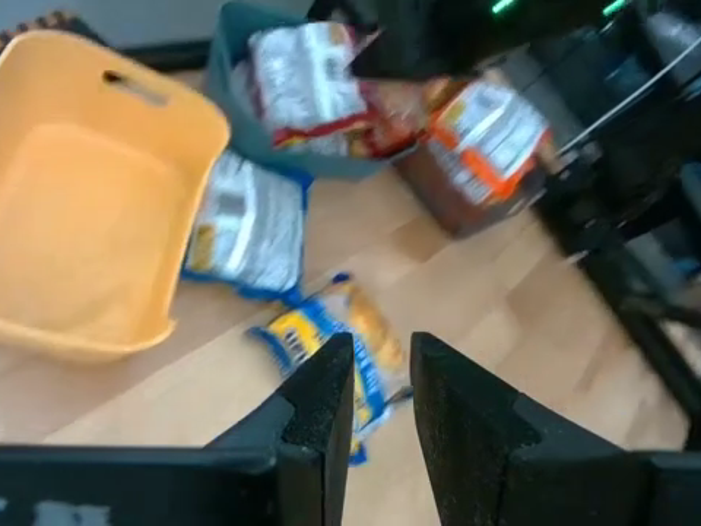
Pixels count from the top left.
### Let me know the depth of the spot at column 19, row 95. Use inches. Use a full sentence.
The spot at column 19, row 95 has a depth from the camera of 12.6 inches.

### As seen in the photo, which lies farther from the camera: the spot at column 62, row 311 or the spot at column 212, row 250? Use a full sentence.
Of the spot at column 62, row 311 and the spot at column 212, row 250, the more distant from the viewpoint is the spot at column 212, row 250.

### The spot at column 249, row 344 to the spot at column 62, row 311, how far? Use inches. Use a full sentence.
Going straight from the spot at column 249, row 344 to the spot at column 62, row 311 covers 5.4 inches.

### Is the spot at column 197, row 88 farther from the camera than the spot at column 665, row 199, or is it the other way around? Use a full sentence.
Of the spot at column 197, row 88 and the spot at column 665, row 199, the one sitting further away is the spot at column 665, row 199.

### Please identify which of the spot at column 581, row 214 and the spot at column 249, row 344 is nearest the camera. Use a full sentence.
In the comparison between the spot at column 581, row 214 and the spot at column 249, row 344, the closer to the camera is the spot at column 249, row 344.

### What's the distance between the spot at column 212, row 250 and the spot at column 197, row 88? Use inches. Use a full sentence.
The spot at column 197, row 88 lies at a distance from the spot at column 212, row 250 of about 7.6 inches.

